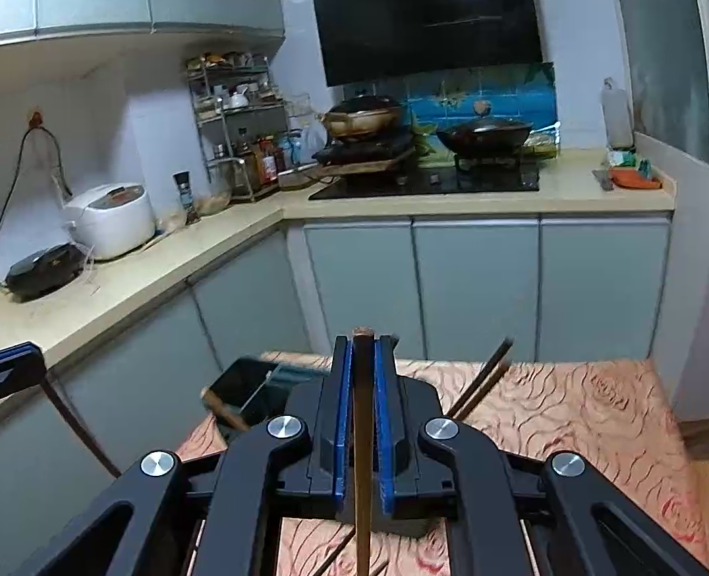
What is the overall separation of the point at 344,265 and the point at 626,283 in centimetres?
87.2

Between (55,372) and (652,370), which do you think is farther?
(55,372)

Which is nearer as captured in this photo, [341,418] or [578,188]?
[341,418]

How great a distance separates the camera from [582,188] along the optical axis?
99.2cm

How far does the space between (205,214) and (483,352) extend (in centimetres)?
107.3

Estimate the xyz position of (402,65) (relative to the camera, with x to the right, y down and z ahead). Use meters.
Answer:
(0.179, -0.823, 1.340)

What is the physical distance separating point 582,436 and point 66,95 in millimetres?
1740

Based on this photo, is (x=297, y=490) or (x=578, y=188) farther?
(x=578, y=188)

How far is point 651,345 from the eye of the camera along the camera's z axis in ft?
3.279

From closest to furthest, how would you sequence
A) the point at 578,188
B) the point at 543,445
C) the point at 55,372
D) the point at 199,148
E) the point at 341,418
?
the point at 341,418, the point at 543,445, the point at 55,372, the point at 578,188, the point at 199,148

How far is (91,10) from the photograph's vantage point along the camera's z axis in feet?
2.428

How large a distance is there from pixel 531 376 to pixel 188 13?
1429 mm

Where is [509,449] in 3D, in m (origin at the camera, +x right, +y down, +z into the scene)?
(0.184, 0.197, 0.437)

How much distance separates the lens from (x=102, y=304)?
0.780m

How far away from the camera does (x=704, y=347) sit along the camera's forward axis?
67.8 cm

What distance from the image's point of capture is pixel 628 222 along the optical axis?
0.887 metres

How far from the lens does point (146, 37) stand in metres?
0.980

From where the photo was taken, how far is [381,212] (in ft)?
3.852

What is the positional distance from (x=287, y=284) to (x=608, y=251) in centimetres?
102.0

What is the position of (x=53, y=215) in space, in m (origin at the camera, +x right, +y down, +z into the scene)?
(-1.072, -0.229, 1.130)

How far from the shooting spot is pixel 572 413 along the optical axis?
1.495 ft

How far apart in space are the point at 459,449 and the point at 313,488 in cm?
2.8

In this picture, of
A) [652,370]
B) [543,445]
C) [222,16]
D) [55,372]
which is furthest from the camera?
[222,16]
